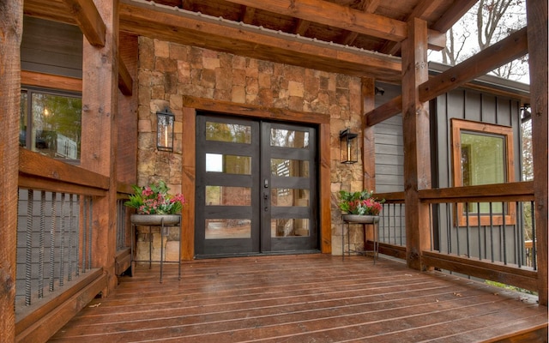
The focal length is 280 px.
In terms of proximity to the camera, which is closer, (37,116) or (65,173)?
(65,173)

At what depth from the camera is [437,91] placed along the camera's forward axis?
3037 mm

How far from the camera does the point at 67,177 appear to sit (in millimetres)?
1579

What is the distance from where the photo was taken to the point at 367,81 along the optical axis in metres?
4.50

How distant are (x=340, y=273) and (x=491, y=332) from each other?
59.2 inches

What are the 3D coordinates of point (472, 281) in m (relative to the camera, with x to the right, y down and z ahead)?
(1.92, 1.07, 2.73)

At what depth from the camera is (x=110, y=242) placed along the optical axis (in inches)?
88.7

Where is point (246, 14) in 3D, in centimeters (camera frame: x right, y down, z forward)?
(-33, -188, 335)

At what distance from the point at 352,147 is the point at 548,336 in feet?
9.53

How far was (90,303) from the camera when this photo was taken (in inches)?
80.3

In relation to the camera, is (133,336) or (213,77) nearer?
(133,336)

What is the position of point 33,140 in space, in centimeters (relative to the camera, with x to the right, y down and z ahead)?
(-275, -36, 320)

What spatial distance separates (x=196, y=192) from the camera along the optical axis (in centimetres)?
369

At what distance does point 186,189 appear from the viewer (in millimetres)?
3527

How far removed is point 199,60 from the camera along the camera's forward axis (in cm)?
371

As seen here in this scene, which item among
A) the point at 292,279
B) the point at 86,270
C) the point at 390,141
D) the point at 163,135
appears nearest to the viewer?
the point at 86,270

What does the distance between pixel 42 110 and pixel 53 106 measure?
4.6 inches

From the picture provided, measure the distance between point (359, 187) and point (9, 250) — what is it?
407 cm

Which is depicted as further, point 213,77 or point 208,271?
point 213,77

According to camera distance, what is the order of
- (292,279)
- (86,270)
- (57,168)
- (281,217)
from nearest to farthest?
(57,168)
(86,270)
(292,279)
(281,217)

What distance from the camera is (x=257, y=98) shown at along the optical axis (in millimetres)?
3939

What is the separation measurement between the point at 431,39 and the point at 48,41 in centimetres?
474

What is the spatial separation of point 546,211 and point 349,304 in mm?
1567
